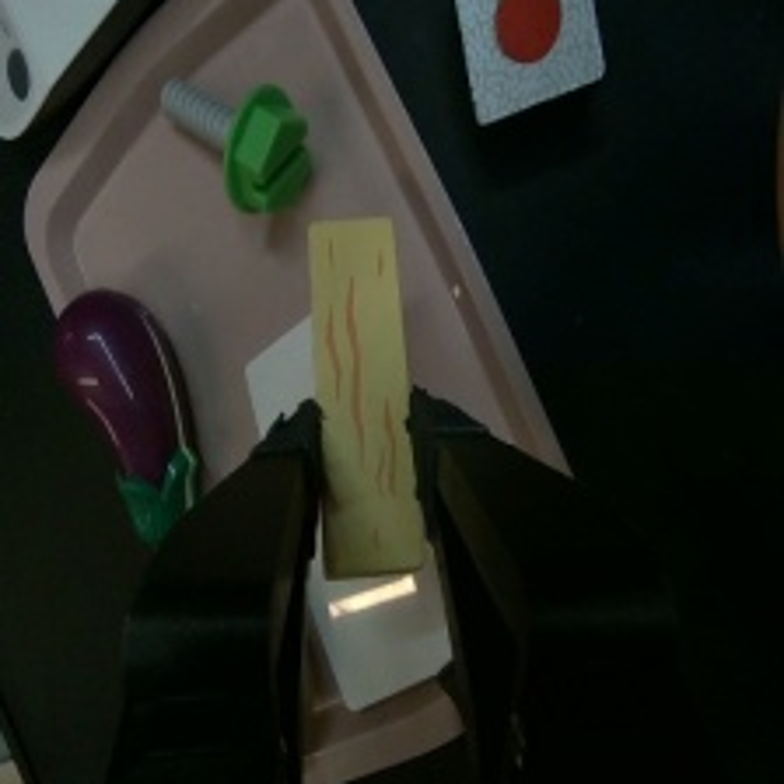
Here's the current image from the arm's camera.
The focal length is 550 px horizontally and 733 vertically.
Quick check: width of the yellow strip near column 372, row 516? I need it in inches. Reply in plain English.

The estimated width of the yellow strip near column 372, row 516 is 0.8 inches.

